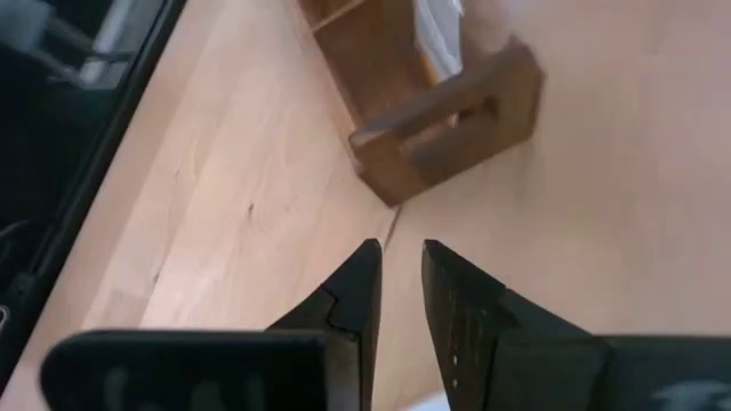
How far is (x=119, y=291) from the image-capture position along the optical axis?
0.237 m

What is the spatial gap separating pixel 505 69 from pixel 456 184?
0.066 meters

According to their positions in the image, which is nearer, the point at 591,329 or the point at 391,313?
the point at 591,329

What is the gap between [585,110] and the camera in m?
0.170

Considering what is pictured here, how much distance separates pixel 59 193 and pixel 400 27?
0.276 metres

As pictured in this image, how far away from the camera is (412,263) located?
0.578 feet

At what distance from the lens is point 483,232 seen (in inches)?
6.66

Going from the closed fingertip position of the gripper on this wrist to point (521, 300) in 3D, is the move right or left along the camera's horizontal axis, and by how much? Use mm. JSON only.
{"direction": "right", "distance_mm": 20}

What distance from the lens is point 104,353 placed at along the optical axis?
0.111 ft

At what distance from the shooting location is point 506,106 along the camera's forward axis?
0.144m

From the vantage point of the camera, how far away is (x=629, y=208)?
151mm

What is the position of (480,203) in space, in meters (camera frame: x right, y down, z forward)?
(0.054, 0.001, 0.174)

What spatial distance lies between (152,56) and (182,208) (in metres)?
0.146

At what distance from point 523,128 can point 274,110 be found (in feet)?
0.492

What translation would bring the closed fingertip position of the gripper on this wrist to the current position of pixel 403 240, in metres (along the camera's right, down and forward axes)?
(0.008, 0.000, 0.072)

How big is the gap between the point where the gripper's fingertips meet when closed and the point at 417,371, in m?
0.077

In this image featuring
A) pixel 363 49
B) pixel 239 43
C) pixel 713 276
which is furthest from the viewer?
pixel 239 43

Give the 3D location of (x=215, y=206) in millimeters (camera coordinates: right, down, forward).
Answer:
(-93, 2, 230)

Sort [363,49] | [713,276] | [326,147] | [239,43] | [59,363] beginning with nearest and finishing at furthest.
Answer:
[59,363], [713,276], [363,49], [326,147], [239,43]

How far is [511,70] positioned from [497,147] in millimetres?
50

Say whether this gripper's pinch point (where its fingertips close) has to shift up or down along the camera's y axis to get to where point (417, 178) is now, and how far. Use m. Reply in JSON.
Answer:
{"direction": "up", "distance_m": 0.029}

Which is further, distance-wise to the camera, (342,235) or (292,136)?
(292,136)

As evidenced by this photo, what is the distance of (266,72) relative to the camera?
250mm

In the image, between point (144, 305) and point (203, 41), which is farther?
point (203, 41)

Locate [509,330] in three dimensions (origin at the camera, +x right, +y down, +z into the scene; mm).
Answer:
(24, 21, 61)

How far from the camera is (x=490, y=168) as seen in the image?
0.177 metres

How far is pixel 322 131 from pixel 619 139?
148mm
